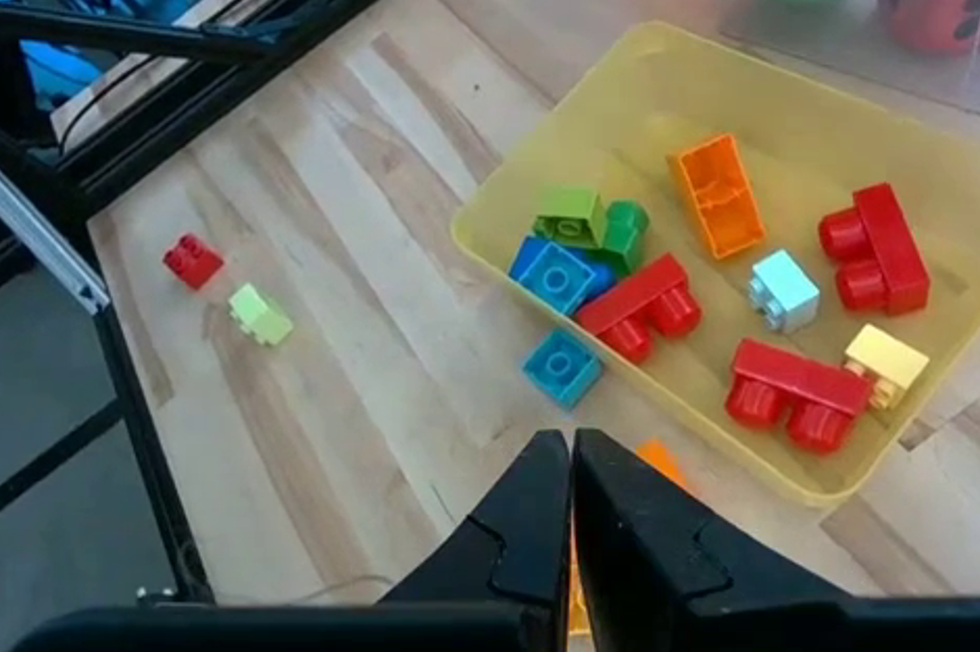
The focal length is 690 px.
<question>how far away is the orange block @ (712, 180) from the camera in this shot
(Unit: centimetres) Roughly is fine.</question>
<answer>38 centimetres</answer>
<question>how far away is the yellow brick @ (878, 355) from the camera in this shot
(Unit: centimetres) Roughly is fine.</question>
<answer>32 centimetres</answer>
<question>how far away is the light blue block @ (785, 294) from the camera in this shot
(Unit: centimetres) Roughly is fine.</question>
<answer>35 centimetres</answer>
<question>Estimate the orange block @ (712, 180)'s real width, not how big it looks in the image. (Unit: centimetres) Roughly is fine.</question>
<answer>3 centimetres</answer>
<question>What's the biggest dimension of the light blue block @ (785, 294), in centimetres? Roughly is fine.</question>
<answer>4 centimetres</answer>
<question>Sanity check: how long is the orange block @ (712, 180) really, in centimetres? Roughly is fine.</question>
<answer>6 centimetres</answer>
<question>What's the grasp width for the light blue block @ (785, 294), in centimetres? Roughly is fine.</question>
<answer>3 centimetres</answer>
